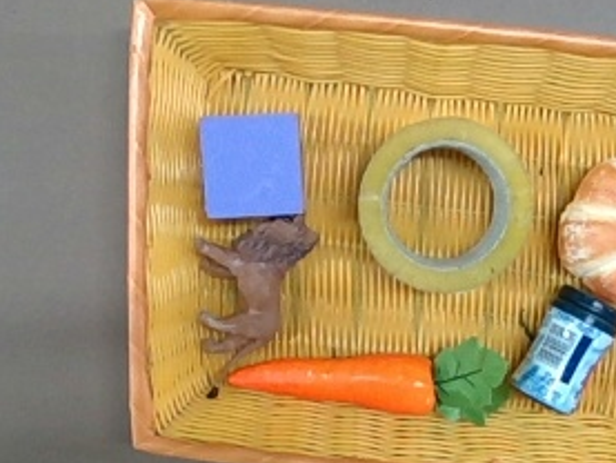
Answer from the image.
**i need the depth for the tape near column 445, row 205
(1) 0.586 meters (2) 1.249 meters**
(1)

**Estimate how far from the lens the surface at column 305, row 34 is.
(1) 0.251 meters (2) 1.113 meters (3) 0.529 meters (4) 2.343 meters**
(3)

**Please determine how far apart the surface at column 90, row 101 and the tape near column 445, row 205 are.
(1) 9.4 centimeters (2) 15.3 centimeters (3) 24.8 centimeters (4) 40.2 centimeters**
(3)

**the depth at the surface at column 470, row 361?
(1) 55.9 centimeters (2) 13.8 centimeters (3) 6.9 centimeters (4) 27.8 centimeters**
(1)

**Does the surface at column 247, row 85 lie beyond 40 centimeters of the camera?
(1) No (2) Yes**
(2)

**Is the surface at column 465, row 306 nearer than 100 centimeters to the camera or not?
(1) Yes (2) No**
(1)

